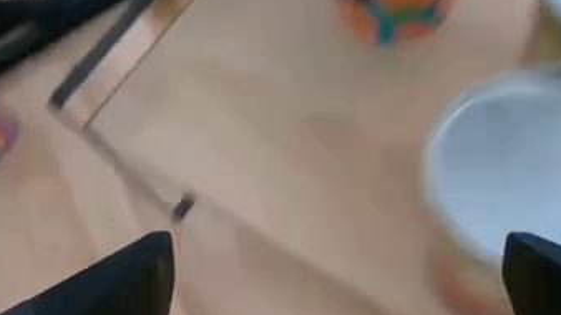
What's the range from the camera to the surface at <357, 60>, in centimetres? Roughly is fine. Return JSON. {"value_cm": 32}
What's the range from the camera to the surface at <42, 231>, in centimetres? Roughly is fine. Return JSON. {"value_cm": 49}
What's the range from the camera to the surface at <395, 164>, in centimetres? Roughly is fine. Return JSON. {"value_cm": 28}
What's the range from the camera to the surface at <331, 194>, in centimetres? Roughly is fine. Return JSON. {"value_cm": 28}
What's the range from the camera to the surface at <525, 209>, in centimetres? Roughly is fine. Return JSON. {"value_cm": 16}
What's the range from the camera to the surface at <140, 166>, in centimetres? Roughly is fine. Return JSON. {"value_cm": 32}
